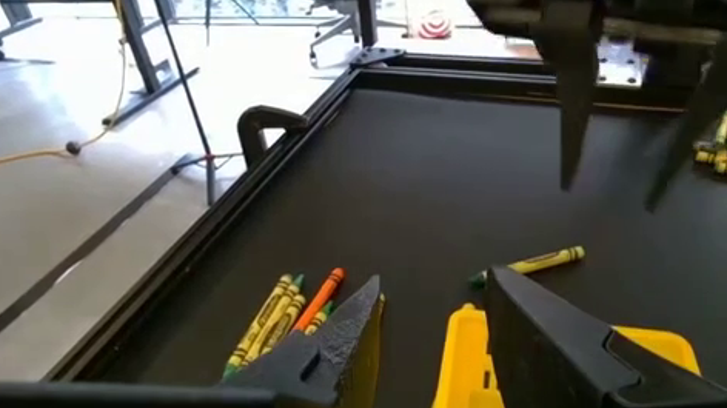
<question>ok so the spot at (465, 382) and the spot at (445, 173), which one is further away from the camera in this shot</question>
<answer>spot at (445, 173)</answer>
<question>Please give distance of the spot at (219, 0) from the spot at (445, 173). Report lengths in millimeters.</question>
<answer>3511</answer>
<question>At what distance from the camera does the spot at (305, 82) appear (millimeters)?</question>
<answer>2763</answer>
